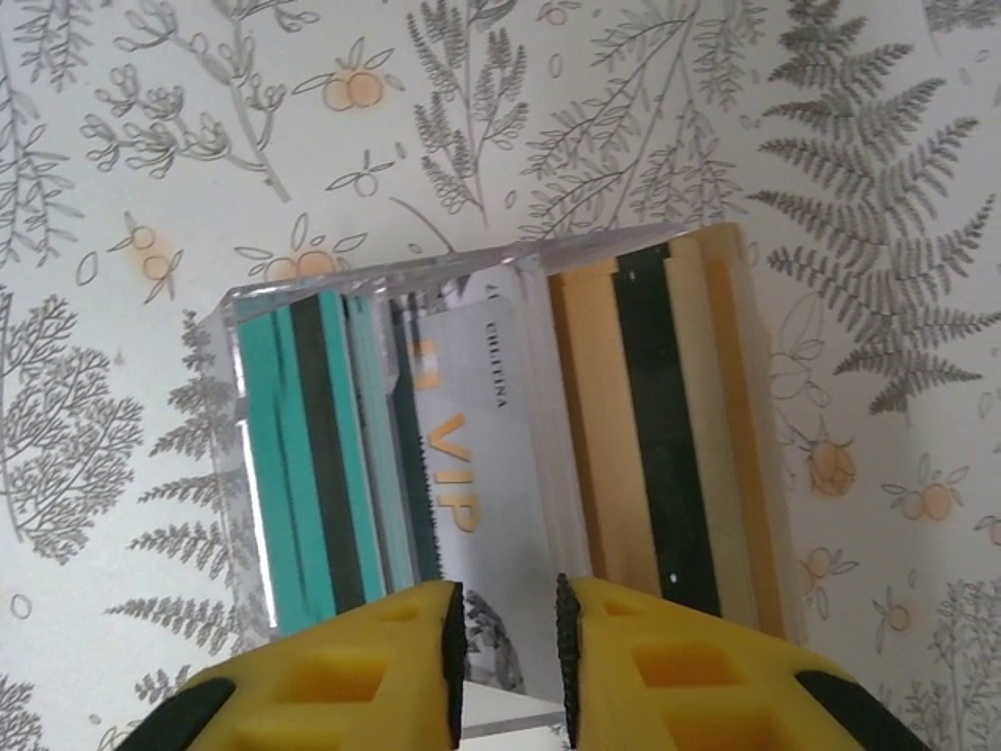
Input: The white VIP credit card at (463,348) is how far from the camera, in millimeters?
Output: I'd say 134 millimeters.
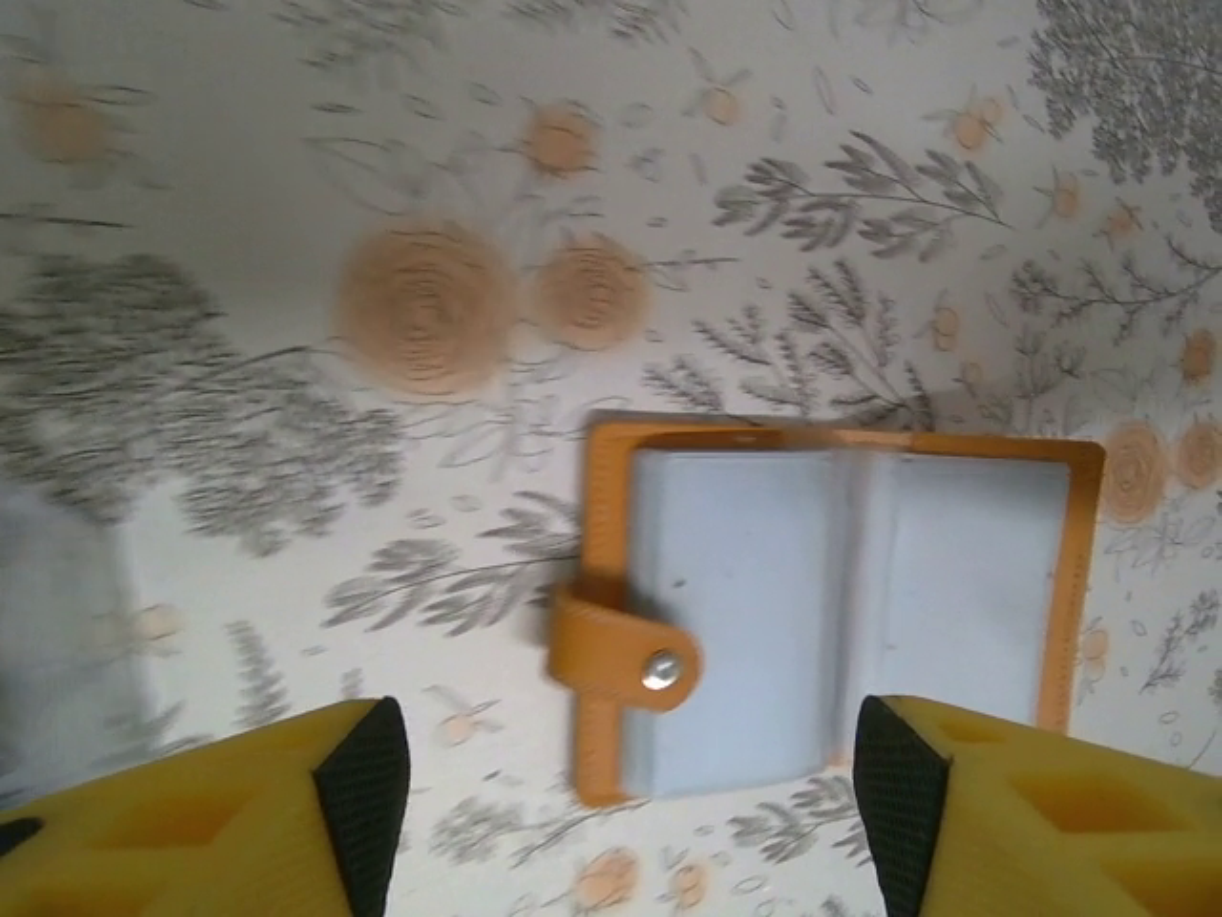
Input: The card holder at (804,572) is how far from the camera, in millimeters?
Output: I'd say 210 millimeters.
